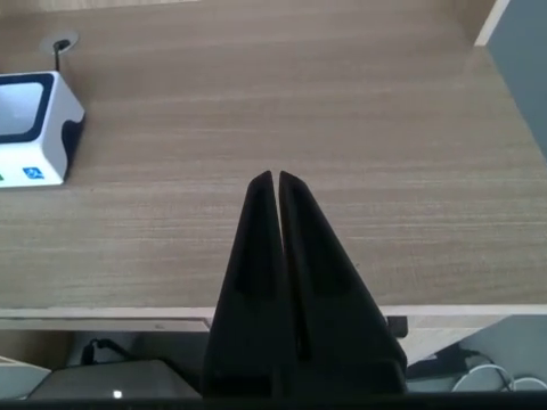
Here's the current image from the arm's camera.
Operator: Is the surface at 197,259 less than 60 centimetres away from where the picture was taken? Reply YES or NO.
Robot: YES
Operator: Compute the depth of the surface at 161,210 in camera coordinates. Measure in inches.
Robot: roughly 14.9 inches
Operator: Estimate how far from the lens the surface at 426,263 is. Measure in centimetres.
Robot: roughly 35.7 centimetres
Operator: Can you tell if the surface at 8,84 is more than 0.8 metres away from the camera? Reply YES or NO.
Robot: NO
